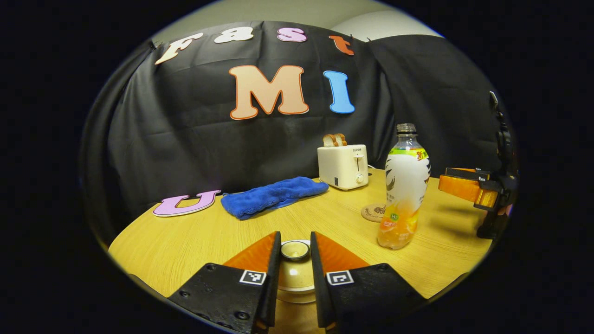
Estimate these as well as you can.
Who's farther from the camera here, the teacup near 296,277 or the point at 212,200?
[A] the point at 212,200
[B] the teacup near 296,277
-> A
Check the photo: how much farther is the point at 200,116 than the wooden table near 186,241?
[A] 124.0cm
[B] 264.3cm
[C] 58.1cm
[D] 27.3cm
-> D
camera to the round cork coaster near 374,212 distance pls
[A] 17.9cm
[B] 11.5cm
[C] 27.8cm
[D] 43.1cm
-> C
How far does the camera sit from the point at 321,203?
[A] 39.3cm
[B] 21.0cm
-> A
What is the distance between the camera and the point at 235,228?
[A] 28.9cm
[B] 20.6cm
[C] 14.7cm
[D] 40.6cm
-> A
